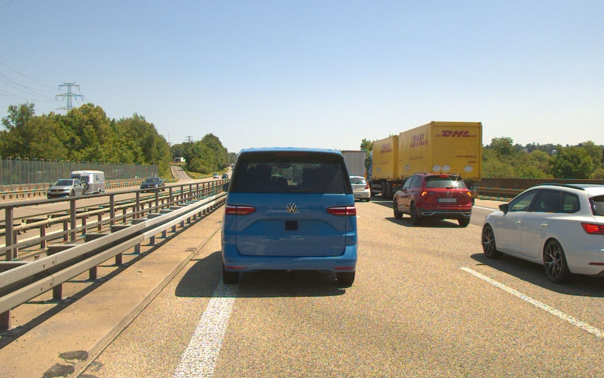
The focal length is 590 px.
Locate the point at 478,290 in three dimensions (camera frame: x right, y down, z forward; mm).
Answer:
(2390, 1313, 8054)

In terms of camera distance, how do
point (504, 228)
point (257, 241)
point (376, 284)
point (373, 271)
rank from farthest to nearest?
point (504, 228) > point (373, 271) > point (376, 284) > point (257, 241)

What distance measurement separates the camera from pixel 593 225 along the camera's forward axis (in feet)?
26.8

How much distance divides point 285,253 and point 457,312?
2245 millimetres

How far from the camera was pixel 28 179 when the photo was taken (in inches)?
2285

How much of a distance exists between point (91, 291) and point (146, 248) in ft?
13.9

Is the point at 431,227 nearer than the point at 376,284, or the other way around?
the point at 376,284

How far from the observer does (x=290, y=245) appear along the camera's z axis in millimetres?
7693

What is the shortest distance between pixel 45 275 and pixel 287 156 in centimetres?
341

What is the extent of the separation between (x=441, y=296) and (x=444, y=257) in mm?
3796

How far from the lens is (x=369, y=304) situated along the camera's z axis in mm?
7191

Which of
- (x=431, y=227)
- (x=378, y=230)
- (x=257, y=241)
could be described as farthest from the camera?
(x=431, y=227)

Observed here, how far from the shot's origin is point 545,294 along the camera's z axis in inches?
311

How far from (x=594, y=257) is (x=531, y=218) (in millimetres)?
1764

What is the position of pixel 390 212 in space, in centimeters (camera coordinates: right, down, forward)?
(374, 94, 2500)

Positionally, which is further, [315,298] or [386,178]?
[386,178]

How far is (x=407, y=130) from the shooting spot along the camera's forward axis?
33.8m

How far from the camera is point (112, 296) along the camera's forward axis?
23.0ft

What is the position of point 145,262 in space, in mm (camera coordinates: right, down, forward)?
(-2578, 1157, 9666)

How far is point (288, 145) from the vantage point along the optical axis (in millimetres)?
8092

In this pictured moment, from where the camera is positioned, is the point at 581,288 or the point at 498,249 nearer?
the point at 581,288

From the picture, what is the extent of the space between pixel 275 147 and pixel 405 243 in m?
6.17

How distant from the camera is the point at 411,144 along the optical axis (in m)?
32.7
